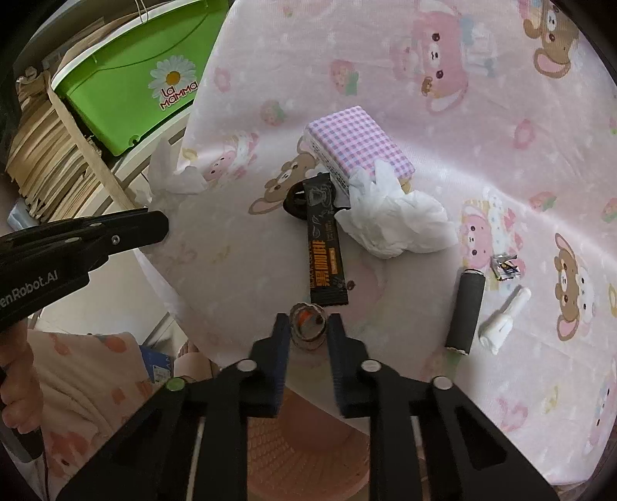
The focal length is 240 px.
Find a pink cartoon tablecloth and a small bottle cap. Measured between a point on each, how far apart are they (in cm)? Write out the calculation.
Pink cartoon tablecloth: at (463, 96), depth ~ 11.1 cm
Small bottle cap: at (307, 324), depth ~ 13.1 cm
Gap across the image ~ 18.8 cm
Depth gap = 13.1 - 11.1 = 2.0 cm
Distance = sqrt(gap across the image**2 + depth gap**2) = sqrt(18.8**2 + 2.0**2) = 18.9 cm
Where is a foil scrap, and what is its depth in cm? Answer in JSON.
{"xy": [506, 267], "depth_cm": 11.7}
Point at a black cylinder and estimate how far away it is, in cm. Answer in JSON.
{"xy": [467, 308], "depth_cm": 10.9}
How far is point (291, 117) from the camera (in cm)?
19.5
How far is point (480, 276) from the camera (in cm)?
11.4
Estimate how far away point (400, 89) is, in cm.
13.4
